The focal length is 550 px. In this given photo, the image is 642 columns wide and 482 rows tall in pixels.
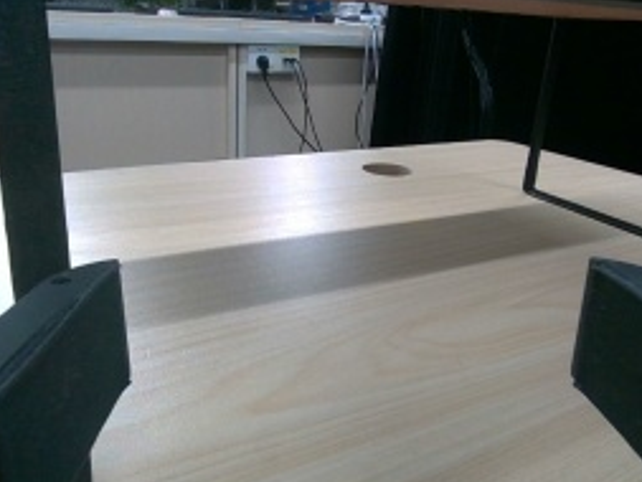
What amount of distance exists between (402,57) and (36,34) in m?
1.741

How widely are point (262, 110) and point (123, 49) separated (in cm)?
43.4

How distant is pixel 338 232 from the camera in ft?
1.109

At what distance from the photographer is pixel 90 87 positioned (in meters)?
1.306

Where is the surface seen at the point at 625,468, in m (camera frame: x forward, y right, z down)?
(0.169, 0.093, 0.069)

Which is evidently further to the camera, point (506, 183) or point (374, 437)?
point (506, 183)

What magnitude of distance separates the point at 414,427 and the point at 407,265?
130 millimetres

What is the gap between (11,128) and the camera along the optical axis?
0.102 meters

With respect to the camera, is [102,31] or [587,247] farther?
[102,31]

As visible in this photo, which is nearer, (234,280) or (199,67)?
(234,280)

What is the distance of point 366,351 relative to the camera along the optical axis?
22.0 centimetres

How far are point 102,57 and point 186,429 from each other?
1.317 metres

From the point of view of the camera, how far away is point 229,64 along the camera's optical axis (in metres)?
1.468

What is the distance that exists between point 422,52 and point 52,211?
66.91 inches

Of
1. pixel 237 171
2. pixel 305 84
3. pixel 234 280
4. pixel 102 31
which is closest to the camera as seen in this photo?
pixel 234 280

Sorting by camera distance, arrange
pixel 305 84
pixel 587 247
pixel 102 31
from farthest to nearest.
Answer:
pixel 305 84 > pixel 102 31 > pixel 587 247

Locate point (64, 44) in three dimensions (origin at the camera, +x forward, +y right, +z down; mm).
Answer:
(1245, -587, -450)

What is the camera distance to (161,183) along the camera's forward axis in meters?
0.407

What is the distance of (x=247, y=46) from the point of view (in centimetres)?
148.7

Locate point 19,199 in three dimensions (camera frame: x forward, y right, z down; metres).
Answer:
(0.108, -0.060, -0.008)

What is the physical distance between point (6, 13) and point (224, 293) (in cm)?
17.4

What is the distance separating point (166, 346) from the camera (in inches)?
8.37

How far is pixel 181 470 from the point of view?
0.156m
